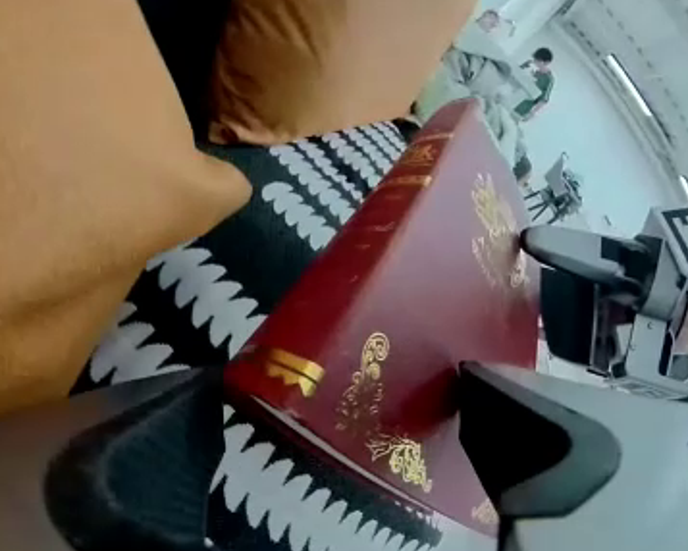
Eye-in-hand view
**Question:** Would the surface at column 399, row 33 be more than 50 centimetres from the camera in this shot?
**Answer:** No

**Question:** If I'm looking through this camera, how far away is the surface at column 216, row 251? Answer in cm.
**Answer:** 21.6

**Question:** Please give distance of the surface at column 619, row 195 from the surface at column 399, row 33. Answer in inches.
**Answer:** 234.2

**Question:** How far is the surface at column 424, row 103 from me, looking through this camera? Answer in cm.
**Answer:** 62.8

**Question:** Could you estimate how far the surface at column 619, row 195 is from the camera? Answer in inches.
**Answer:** 149.6

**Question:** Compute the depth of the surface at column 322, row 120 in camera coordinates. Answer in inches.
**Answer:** 14.4

